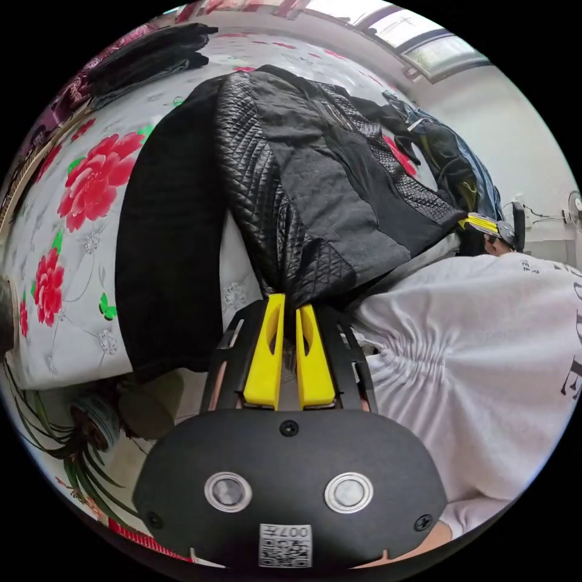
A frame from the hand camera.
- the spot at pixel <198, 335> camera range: 8 inches
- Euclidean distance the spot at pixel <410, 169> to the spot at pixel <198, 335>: 32 inches
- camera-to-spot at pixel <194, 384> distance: 37 inches
